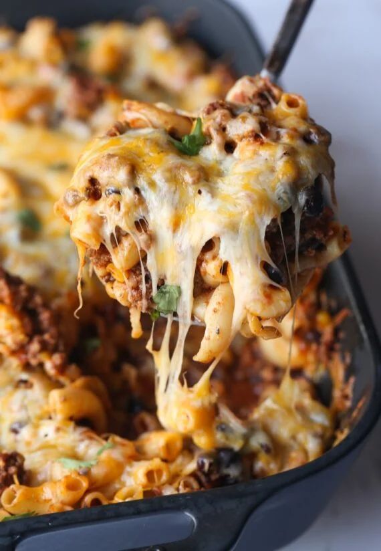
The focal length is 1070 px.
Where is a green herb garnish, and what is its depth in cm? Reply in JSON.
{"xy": [82, 463], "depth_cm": 40.5}
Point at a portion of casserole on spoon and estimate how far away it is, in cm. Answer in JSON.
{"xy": [206, 226], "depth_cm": 36.3}
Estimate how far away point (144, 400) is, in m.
0.47
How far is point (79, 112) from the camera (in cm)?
53.9
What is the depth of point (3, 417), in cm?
42.3
